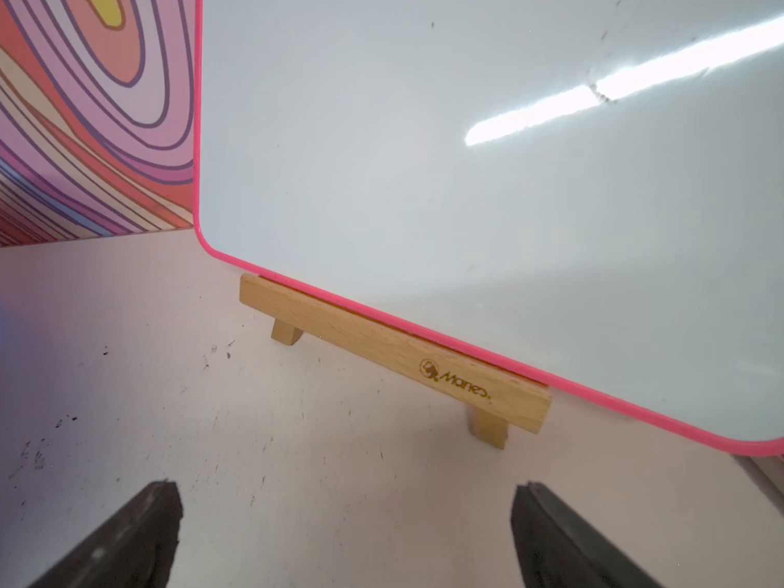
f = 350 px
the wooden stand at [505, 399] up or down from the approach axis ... down
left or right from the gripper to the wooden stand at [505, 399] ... right
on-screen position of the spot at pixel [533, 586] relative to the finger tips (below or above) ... below
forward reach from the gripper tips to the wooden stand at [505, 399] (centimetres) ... 6.9
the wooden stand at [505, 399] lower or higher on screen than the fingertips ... higher
